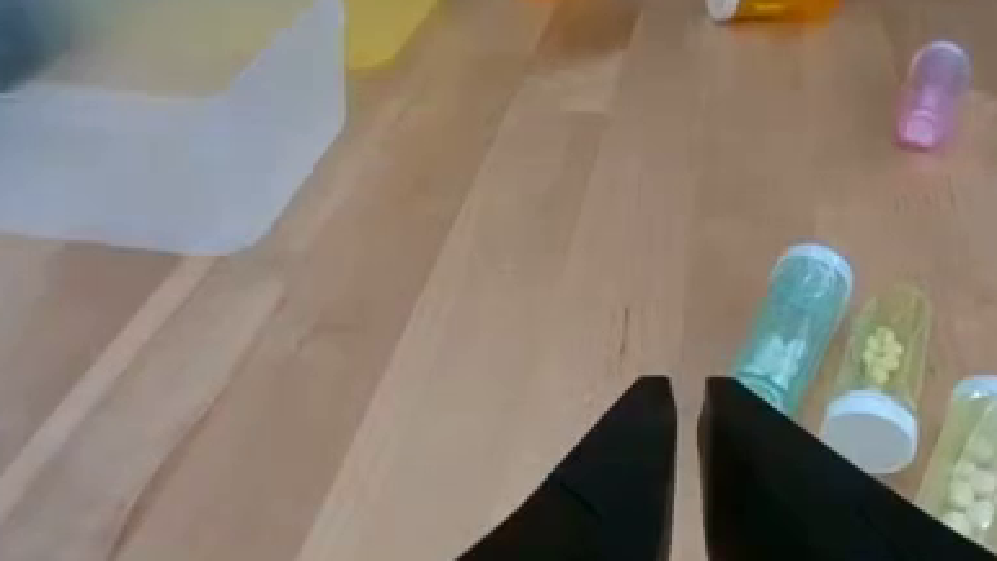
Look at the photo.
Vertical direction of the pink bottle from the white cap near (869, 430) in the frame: up
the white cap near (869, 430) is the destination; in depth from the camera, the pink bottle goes closer
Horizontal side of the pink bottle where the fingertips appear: left
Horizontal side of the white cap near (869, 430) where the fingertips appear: left
